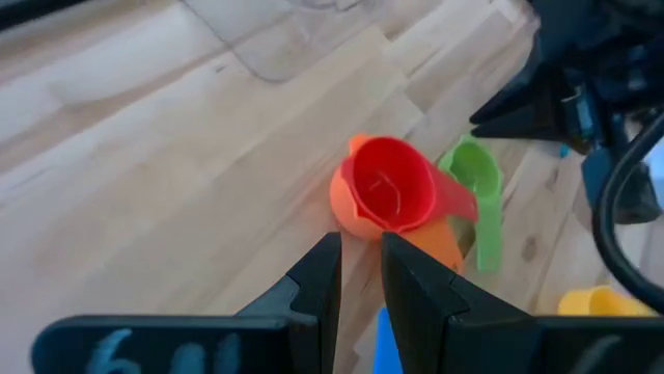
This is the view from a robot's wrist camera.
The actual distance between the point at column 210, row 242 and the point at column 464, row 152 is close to 27.0 centimetres.
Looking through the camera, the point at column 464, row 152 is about 36.2 centimetres away.
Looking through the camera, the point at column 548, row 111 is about 21.7 centimetres away.
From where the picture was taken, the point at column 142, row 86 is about 27.9 centimetres away.
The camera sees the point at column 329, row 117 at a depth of 34.1 centimetres.
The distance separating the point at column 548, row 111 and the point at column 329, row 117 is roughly 19.2 centimetres.
